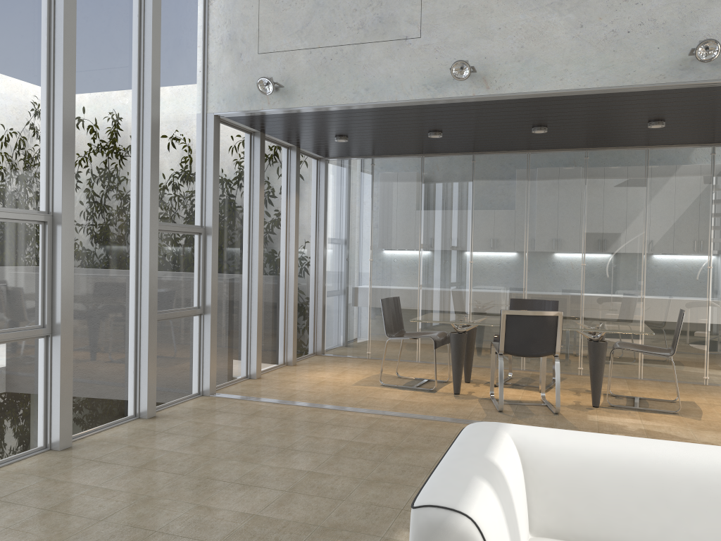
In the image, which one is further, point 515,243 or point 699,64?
point 515,243

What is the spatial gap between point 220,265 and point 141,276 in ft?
4.14

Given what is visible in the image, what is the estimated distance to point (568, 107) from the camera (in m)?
5.41

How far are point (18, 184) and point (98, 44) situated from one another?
1325 mm

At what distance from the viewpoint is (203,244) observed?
19.5 ft

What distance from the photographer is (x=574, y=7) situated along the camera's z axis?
484cm

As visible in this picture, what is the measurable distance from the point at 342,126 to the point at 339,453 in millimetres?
3432

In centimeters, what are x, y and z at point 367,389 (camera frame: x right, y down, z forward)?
(8, 123, 641)

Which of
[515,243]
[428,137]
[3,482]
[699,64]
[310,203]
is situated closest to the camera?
[3,482]

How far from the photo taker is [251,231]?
6.82 m

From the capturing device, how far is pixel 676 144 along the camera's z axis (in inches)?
276

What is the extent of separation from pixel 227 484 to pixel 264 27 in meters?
4.05

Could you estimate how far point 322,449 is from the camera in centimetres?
440

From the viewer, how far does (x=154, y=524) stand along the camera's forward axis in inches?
124

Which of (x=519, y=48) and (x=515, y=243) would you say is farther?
(x=515, y=243)

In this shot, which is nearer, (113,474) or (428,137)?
(113,474)

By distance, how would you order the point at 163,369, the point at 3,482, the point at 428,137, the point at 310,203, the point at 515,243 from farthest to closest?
1. the point at 310,203
2. the point at 515,243
3. the point at 428,137
4. the point at 163,369
5. the point at 3,482

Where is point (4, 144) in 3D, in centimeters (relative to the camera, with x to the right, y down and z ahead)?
(-223, -79, 392)

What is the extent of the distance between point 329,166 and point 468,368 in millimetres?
3404

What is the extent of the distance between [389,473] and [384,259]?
4.54 metres

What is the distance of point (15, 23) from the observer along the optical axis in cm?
398

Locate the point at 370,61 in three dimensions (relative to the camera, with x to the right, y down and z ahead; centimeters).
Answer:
(8, -180, 540)

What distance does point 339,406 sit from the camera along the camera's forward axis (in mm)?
5658
